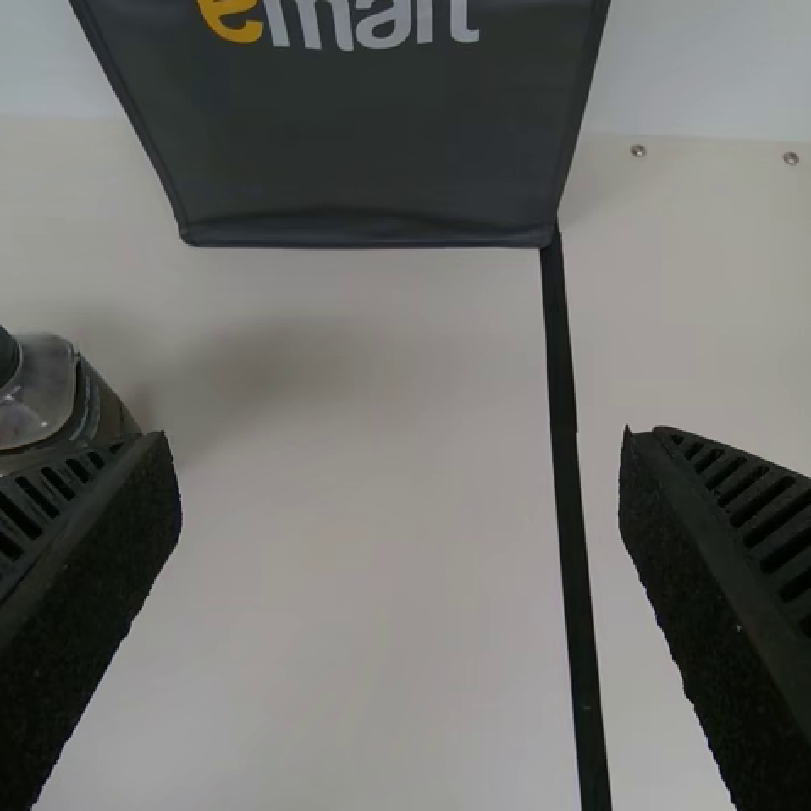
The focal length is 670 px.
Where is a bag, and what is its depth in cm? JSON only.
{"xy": [300, 122], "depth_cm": 41.4}
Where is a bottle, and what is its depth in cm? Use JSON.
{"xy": [26, 402], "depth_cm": 32.4}
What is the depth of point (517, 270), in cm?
53.0
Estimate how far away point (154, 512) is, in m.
0.108
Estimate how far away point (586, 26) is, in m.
0.368
